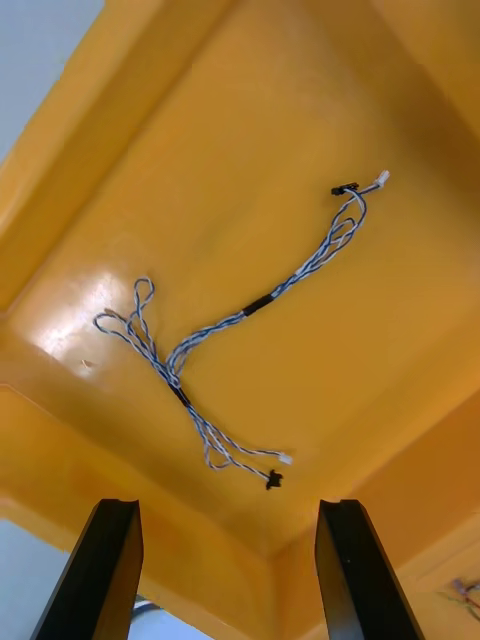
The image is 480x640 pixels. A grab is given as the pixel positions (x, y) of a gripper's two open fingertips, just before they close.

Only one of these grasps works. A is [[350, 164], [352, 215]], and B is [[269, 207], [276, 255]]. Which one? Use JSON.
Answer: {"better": "A", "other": "misses"}

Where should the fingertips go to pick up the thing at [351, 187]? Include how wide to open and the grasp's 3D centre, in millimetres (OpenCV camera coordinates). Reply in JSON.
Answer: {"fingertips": [[336, 172], [356, 207]], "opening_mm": 22, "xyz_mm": [64, -72, 219]}

